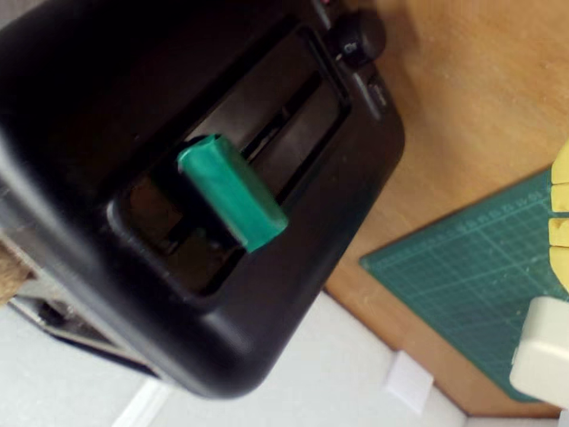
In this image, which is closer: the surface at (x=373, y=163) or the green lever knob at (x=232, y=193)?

The green lever knob at (x=232, y=193), by the look of it.

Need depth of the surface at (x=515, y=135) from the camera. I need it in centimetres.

The surface at (x=515, y=135) sits about 36.0cm away.

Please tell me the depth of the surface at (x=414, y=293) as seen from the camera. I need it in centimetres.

About 58.1cm.

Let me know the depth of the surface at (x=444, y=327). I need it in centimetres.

59.3cm or so.

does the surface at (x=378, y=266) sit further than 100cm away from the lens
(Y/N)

N

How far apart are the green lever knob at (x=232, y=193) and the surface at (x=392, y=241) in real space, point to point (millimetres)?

I get 354mm.

